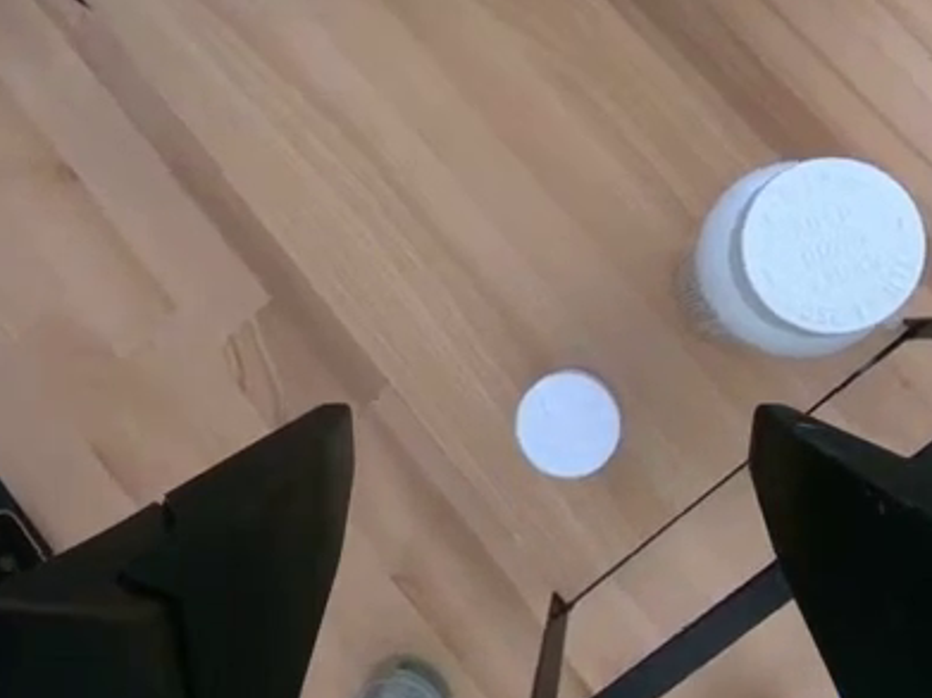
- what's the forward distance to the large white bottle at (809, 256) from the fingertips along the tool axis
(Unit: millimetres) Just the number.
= 115
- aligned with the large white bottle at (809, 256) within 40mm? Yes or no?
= no
